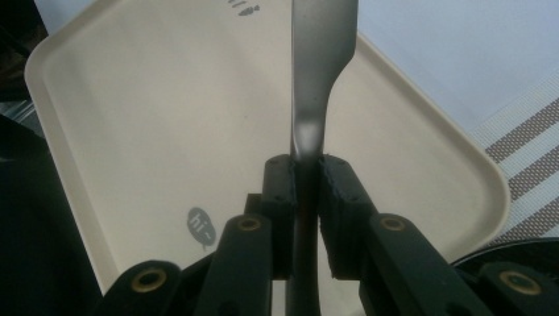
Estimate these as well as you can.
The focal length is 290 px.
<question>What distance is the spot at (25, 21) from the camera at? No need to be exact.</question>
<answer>33cm</answer>
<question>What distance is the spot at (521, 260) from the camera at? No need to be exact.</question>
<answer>15cm</answer>
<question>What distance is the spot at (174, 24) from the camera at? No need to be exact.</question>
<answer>27cm</answer>
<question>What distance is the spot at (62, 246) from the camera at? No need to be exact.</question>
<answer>25cm</answer>
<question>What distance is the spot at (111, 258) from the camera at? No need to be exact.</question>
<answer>22cm</answer>
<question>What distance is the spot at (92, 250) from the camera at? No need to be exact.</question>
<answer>22cm</answer>
